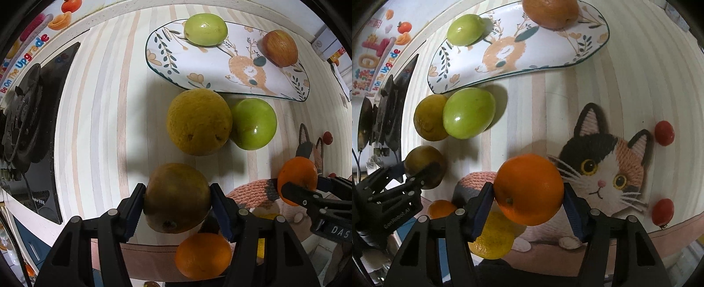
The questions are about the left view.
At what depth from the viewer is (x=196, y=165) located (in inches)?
6.01

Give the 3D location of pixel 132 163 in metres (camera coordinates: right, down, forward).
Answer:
(-0.053, 0.015, 0.155)

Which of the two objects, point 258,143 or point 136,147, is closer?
point 258,143

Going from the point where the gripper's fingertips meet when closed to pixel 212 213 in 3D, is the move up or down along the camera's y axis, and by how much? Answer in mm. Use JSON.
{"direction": "down", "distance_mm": 42}

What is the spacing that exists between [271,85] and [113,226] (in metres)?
0.244

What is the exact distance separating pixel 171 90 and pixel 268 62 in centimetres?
17.6

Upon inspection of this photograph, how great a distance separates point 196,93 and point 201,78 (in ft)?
0.223

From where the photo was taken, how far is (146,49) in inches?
5.39

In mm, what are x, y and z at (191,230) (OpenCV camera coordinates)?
(18, 99, 146)

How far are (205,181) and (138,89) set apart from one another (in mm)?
142

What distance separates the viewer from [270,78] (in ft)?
0.493

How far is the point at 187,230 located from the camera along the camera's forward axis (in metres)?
0.099

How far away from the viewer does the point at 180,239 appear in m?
0.146

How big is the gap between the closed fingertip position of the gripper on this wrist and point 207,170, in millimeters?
42

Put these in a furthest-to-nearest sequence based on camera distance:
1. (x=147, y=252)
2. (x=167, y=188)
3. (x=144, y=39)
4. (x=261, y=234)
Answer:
1. (x=144, y=39)
2. (x=147, y=252)
3. (x=167, y=188)
4. (x=261, y=234)

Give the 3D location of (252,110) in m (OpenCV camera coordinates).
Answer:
(0.069, -0.037, 0.107)

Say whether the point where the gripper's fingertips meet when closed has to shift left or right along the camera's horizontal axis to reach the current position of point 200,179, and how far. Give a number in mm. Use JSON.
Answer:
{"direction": "right", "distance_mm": 20}

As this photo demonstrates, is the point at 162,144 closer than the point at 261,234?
No

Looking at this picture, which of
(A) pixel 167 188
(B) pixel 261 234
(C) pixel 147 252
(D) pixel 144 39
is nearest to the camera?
(B) pixel 261 234

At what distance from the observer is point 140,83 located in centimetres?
16.4

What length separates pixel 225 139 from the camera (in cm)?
11.0

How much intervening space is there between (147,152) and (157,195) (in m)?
0.071

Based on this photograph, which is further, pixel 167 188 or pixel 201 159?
pixel 201 159

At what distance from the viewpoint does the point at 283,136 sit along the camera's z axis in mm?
151

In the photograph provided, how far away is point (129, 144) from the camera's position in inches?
6.20

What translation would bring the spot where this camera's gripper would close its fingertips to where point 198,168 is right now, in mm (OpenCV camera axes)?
(24, -14, 22)

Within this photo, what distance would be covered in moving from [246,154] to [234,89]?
8.1cm
